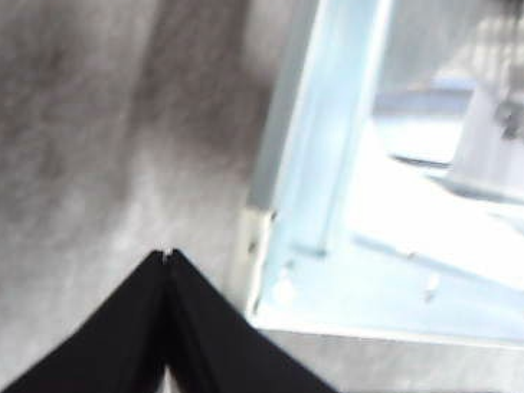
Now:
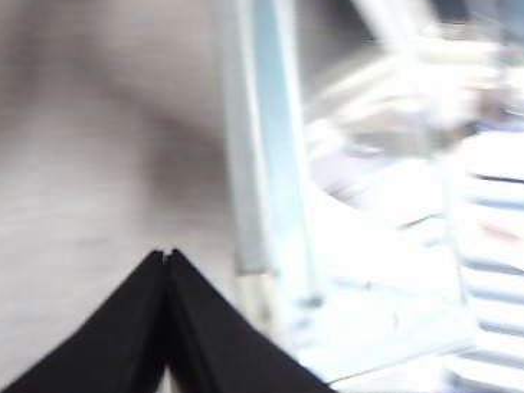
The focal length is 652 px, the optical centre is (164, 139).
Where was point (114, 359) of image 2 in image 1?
on the gripper
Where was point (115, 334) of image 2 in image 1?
on the gripper
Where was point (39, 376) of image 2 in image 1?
on the gripper
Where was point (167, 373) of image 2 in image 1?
on the gripper
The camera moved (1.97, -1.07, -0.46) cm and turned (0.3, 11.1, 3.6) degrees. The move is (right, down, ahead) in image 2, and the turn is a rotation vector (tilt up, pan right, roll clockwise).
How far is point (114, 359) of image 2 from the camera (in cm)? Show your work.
Match in image 1: it moves with the camera, so can't triangulate
Depth by eye ≈ 8.8 cm
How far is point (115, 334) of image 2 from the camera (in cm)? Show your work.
Match in image 1: it moves with the camera, so can't triangulate
Depth by eye ≈ 9.5 cm
